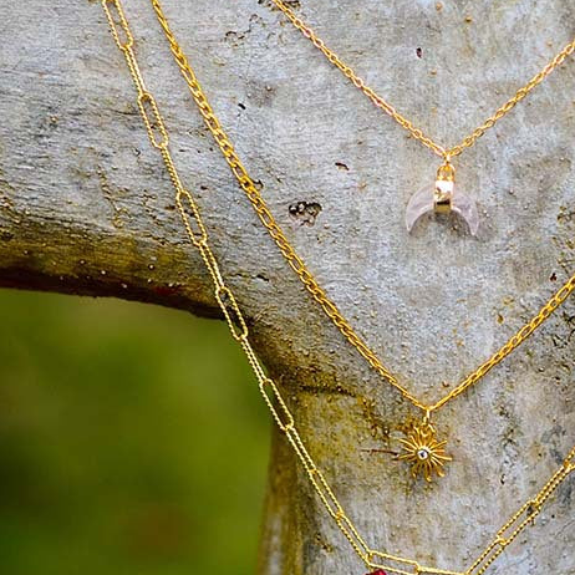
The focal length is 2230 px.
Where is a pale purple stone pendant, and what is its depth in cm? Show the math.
Position in the image: (443, 201)
Endpoints: (411, 196), (478, 210)
Size in the image = sqrt((478 - 411)**2 + (210 - 196)**2) = 68 px
True size ~ 1.3 cm
Depth = focal length * true size / size in the image = 2230 * 1.3 / 68 = 42.6 cm
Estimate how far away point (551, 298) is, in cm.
42.3
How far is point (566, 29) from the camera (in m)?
0.419
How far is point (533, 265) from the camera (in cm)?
42.3
